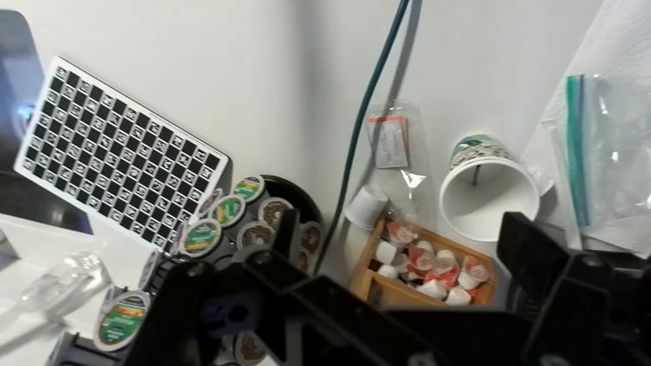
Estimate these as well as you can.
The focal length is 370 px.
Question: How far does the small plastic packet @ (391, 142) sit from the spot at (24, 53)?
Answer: 574 millimeters.

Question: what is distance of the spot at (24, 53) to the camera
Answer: 574 millimeters.

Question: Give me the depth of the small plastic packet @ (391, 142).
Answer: 477 millimeters.

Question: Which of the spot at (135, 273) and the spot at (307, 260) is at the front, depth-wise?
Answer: The spot at (307, 260).

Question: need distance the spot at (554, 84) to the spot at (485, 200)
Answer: 143 millimeters.

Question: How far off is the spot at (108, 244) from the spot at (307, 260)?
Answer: 404 millimeters.

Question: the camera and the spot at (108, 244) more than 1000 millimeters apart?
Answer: No.

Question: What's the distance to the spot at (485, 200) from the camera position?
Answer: 426 millimeters.

